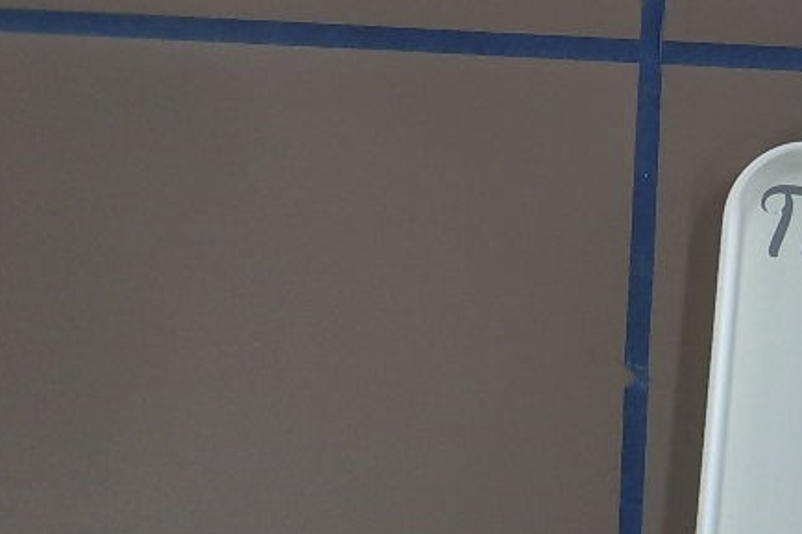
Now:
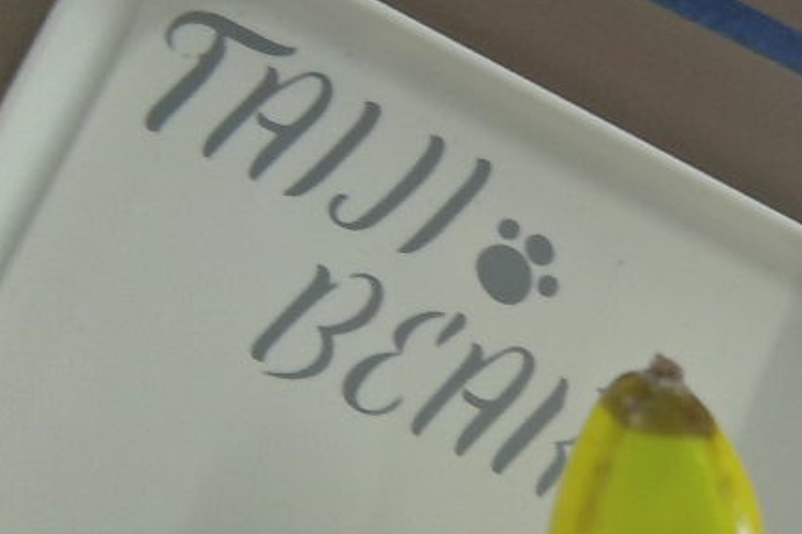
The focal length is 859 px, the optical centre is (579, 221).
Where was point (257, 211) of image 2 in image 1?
out of view
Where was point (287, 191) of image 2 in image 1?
out of view
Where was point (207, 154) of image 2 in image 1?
out of view
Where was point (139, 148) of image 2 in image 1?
[771, 266]
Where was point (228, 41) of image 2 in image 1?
[792, 196]
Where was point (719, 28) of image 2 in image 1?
out of view
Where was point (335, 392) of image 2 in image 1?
out of view
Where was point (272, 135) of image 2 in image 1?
out of view
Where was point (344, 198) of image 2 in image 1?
out of view
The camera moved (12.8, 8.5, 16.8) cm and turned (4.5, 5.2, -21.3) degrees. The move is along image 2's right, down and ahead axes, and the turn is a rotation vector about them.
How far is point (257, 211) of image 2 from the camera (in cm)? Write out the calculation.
Match in image 1: out of view, so can't triangulate
Depth by eye ≈ 19.5 cm
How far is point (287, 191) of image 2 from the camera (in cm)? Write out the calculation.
Match in image 1: out of view, so can't triangulate
Depth by eye ≈ 19.6 cm
